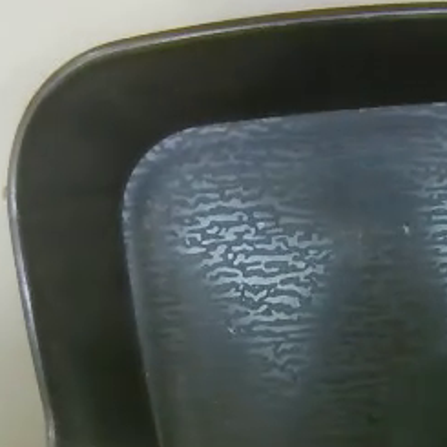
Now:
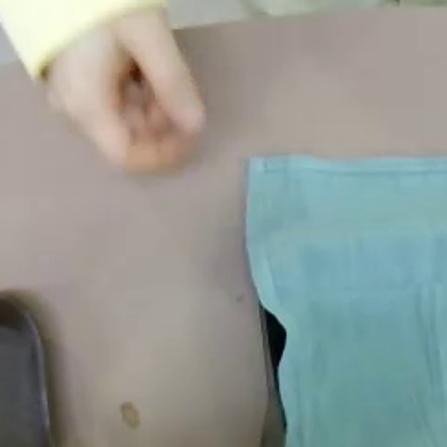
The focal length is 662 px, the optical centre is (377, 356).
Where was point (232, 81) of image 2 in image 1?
out of view
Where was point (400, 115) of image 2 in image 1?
out of view
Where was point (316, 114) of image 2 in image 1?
out of view
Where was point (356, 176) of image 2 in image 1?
out of view
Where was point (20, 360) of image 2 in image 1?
out of view
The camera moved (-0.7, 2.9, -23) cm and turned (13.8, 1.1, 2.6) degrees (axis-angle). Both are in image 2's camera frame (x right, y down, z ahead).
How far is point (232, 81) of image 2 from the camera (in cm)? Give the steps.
In image 1: out of view, so can't triangulate
Estimated depth ≈ 36.9 cm
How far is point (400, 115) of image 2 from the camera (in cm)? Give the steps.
In image 1: out of view, so can't triangulate
Estimated depth ≈ 38.6 cm
